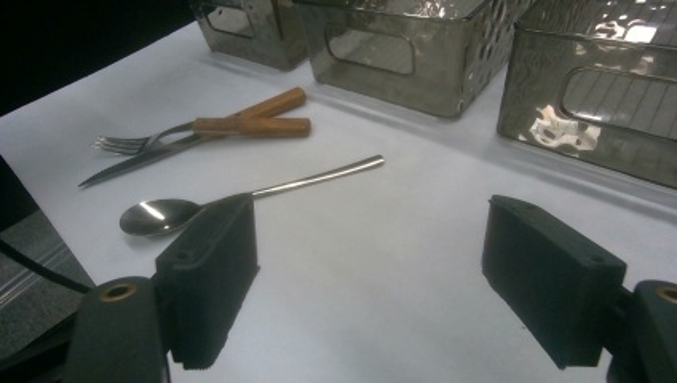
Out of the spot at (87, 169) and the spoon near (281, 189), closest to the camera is the spoon near (281, 189).
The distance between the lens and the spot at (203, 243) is 73 mm.
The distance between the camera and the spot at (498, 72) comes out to 294 mm.
